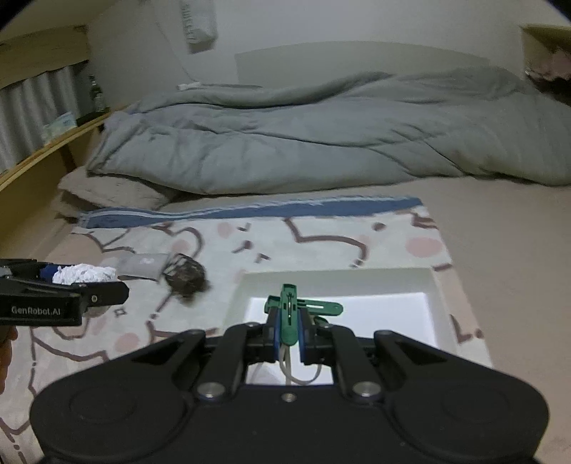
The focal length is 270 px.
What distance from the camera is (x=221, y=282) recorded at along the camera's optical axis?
434mm

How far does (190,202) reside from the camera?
73.1 cm

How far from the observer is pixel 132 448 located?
3.2 cm

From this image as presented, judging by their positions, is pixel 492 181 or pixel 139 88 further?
pixel 139 88

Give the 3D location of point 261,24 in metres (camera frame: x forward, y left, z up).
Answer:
(0.815, 0.125, 0.934)

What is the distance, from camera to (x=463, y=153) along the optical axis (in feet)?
1.846

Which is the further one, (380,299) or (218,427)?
(380,299)

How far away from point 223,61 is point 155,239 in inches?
35.13

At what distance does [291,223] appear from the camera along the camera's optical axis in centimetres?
50.0

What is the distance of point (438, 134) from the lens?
1.874 ft

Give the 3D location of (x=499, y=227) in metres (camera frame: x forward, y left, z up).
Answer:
(0.435, -0.442, 0.042)

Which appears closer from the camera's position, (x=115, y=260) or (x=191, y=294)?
(x=191, y=294)

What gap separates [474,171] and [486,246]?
312 millimetres

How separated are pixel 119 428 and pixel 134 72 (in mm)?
1500

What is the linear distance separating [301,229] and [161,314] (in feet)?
0.950

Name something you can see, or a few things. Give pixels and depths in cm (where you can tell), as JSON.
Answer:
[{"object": "shallow white rectangular tray", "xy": [434, 288], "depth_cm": 30.5}, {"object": "green plastic clip", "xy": [288, 314]}]

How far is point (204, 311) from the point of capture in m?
0.389

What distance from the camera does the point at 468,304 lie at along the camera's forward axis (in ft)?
0.953
